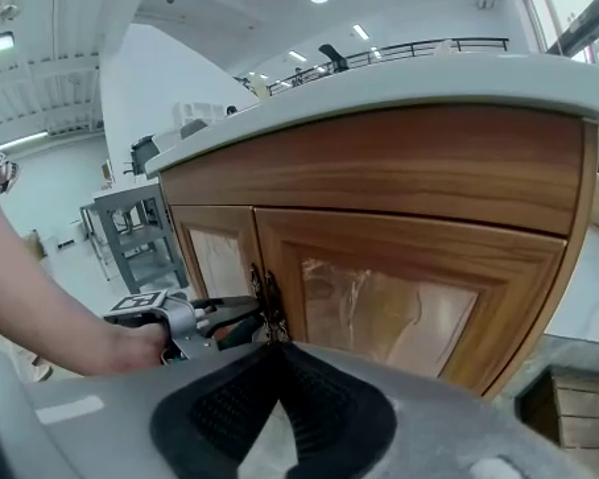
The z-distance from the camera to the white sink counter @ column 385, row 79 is 9.3 cm.
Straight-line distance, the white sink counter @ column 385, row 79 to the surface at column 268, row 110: 8.9 cm.
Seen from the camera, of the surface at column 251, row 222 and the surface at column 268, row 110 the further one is the surface at column 251, row 222.
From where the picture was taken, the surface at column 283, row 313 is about 25.0 cm away.
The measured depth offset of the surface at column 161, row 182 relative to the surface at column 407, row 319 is 18.2 cm.
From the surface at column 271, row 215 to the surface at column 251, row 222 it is 3.5 cm.
